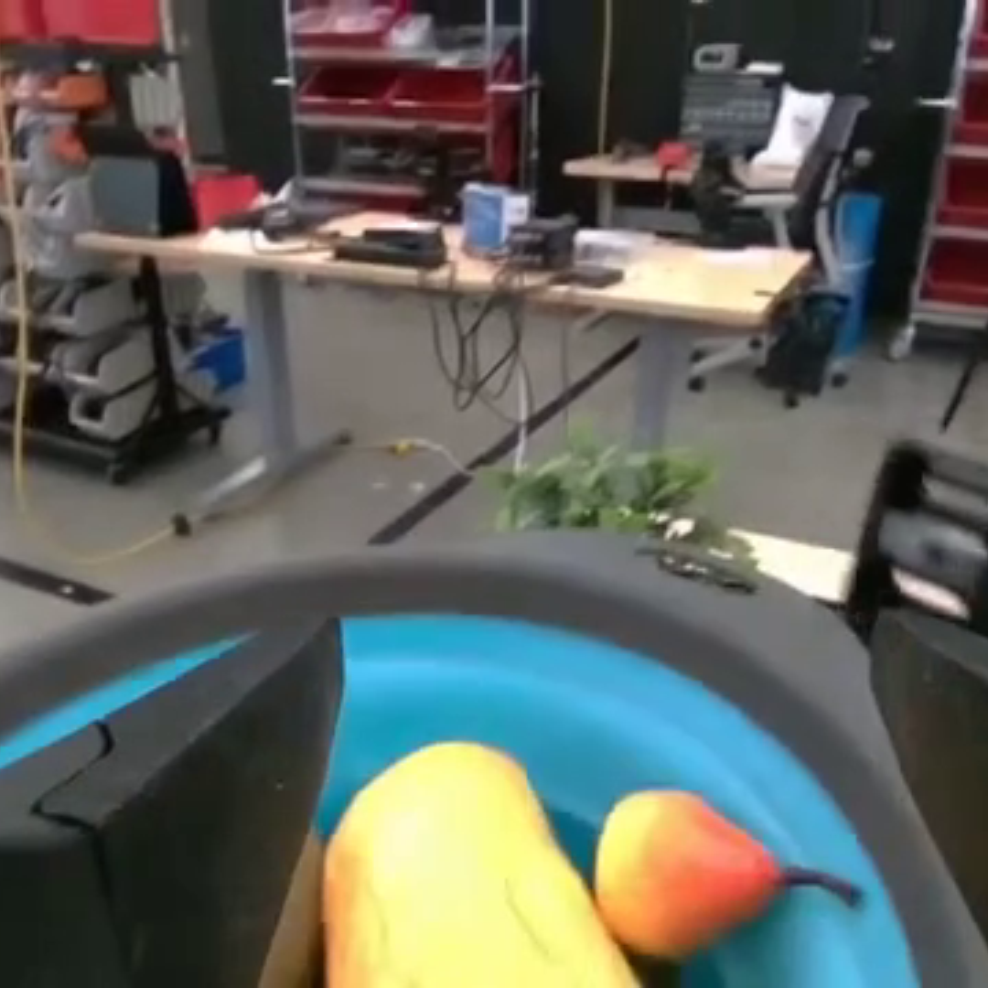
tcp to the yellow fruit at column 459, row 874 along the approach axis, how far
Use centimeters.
roughly 3.5 cm

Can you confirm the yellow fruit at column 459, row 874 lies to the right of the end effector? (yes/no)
no

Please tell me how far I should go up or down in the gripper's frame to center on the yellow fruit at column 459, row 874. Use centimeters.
down by 6.6 cm

